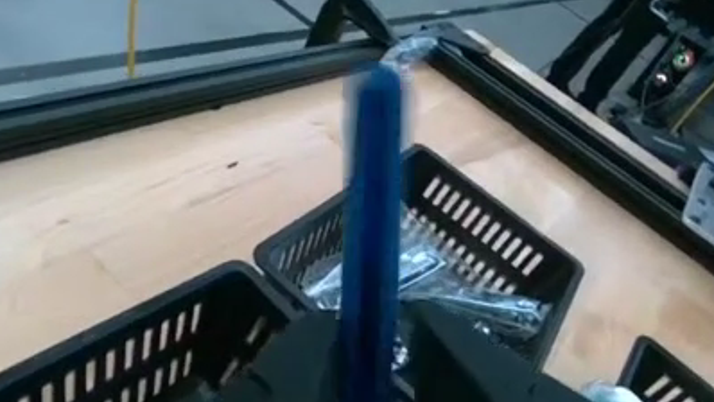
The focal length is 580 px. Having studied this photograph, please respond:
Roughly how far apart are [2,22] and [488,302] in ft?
6.614

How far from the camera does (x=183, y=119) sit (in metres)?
0.349

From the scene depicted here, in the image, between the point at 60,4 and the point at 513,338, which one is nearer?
the point at 513,338

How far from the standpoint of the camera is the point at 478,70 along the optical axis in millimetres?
581

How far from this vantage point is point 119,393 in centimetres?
18.3

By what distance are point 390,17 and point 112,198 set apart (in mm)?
3157

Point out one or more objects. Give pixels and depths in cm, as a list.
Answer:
- blue razor (375,230): 9.9 cm

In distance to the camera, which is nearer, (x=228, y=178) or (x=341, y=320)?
(x=341, y=320)

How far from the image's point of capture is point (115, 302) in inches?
9.28

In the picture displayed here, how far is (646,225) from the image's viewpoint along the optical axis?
52.0 cm

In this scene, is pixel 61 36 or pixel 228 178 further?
pixel 61 36

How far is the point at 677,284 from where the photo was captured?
0.463 m

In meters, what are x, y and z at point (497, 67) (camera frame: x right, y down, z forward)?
(0.144, -0.137, 0.613)

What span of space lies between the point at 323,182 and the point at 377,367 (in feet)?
0.877

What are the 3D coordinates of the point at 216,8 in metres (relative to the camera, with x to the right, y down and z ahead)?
(-0.604, -0.820, 2.458)

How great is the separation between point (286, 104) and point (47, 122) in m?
0.172

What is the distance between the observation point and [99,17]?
2.038 m

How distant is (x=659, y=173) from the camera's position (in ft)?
2.010
